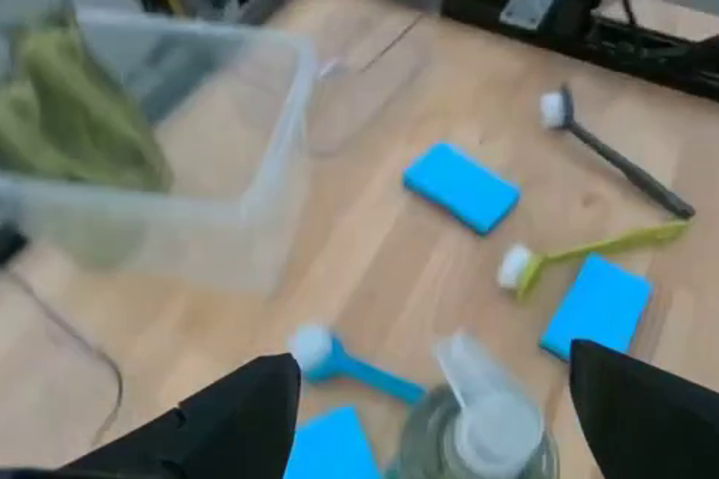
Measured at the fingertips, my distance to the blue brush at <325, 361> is 27.5 cm.
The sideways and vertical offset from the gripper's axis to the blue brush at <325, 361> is 5.6 cm to the left and 13.6 cm down.
